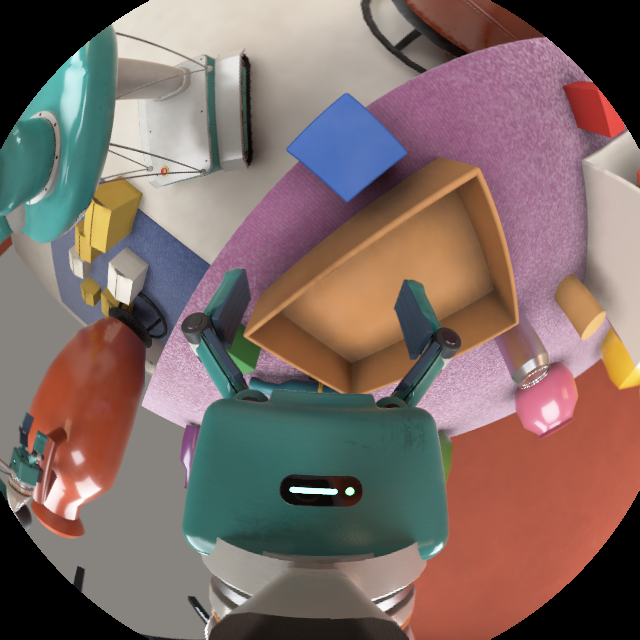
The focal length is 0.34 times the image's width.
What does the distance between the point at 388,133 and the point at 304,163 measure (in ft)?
0.167

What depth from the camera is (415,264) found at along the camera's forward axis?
0.629 ft

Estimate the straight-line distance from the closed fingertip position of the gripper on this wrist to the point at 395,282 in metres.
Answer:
0.106

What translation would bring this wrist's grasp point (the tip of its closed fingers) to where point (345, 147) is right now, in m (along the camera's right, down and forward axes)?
(0.011, -0.074, -0.042)

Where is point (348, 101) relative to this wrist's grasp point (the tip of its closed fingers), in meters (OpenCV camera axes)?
(0.012, -0.094, -0.062)

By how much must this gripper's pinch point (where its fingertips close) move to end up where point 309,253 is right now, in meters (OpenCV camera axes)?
(-0.012, -0.040, 0.057)

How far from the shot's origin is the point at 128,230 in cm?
91.6

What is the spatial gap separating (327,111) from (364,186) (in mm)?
50

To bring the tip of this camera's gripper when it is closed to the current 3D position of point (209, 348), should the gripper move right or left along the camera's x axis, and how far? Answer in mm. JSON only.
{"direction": "left", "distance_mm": 49}

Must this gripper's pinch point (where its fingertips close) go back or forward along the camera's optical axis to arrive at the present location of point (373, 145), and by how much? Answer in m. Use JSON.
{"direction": "back", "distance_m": 0.044}

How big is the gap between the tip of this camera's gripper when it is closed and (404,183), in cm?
10.3

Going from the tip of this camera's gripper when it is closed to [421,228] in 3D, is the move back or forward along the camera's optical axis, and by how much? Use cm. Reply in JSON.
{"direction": "forward", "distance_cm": 3.0}

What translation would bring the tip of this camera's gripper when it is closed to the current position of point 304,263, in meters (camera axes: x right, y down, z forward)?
(-0.016, -0.028, 0.050)

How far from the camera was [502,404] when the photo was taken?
1.555ft

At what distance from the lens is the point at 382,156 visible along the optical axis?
94 mm

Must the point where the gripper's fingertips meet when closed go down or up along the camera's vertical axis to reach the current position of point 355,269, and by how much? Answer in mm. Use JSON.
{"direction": "up", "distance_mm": 28}

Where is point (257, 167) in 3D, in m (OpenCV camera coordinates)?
(-0.276, -0.674, 0.775)

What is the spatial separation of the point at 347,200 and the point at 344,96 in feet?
0.212

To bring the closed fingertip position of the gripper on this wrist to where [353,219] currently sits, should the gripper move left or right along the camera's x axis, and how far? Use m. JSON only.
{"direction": "right", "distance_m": 0.024}

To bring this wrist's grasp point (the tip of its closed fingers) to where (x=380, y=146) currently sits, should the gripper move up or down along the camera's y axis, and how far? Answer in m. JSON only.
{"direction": "up", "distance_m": 0.075}
